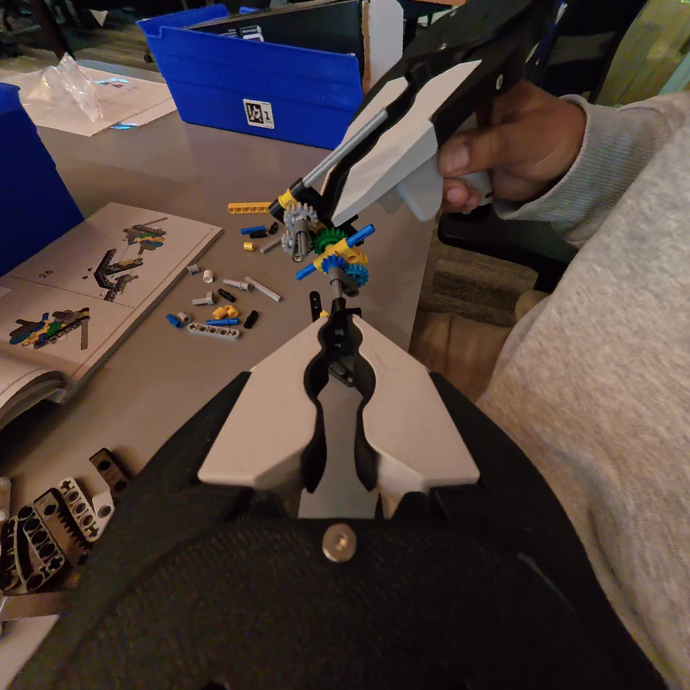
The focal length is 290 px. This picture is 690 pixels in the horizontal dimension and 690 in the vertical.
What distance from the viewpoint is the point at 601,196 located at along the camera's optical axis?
21.5 cm

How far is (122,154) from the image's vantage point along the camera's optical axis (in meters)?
0.368

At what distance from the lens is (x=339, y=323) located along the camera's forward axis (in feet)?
0.452

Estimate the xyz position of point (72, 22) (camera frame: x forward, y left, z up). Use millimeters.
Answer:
(3167, 2986, 3525)

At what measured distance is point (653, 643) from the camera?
0.097 meters

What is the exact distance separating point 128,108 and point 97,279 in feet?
1.336

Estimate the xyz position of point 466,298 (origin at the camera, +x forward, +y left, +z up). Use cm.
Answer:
(125.4, -52.7, 20.0)

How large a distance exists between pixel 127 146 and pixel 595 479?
1.854 feet

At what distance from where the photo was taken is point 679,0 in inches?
101.51

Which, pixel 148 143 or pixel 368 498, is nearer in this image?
pixel 368 498

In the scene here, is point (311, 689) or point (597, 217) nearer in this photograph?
point (311, 689)

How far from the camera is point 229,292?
0.803 feet

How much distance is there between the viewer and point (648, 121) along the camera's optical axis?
195mm

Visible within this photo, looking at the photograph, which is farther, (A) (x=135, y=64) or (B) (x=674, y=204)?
(A) (x=135, y=64)

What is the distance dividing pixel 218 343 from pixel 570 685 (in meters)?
0.220

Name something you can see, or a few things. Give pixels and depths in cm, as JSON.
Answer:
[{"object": "short yellow beam", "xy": [248, 207], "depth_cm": 30.9}, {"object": "blue bin", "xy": [261, 82], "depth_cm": 36.7}, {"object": "worktop", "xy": [157, 168], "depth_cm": 35.5}, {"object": "long grey axle", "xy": [343, 149], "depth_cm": 14.6}, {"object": "open instruction booklet", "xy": [92, 272], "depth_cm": 24.2}, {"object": "lego gear assembly", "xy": [326, 250], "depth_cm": 16.1}]

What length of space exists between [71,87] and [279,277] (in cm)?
46.1

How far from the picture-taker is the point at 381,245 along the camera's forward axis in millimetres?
296
